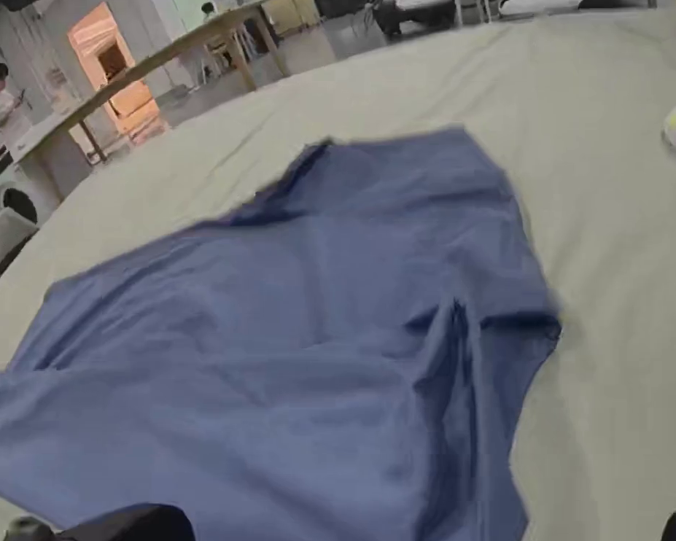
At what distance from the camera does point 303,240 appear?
34.9 cm
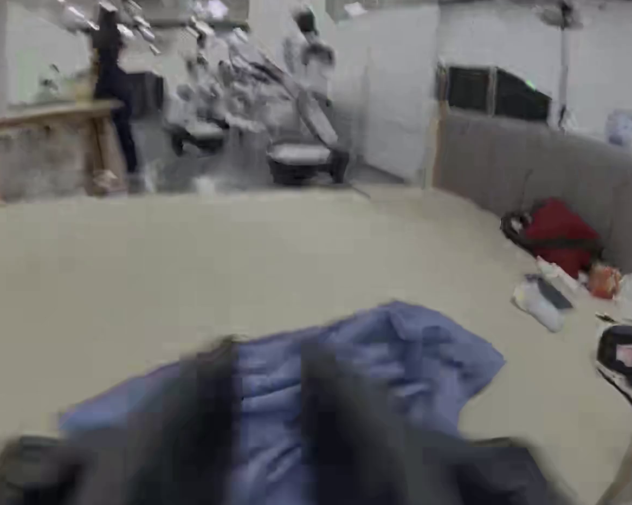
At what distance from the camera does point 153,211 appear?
81.6 cm
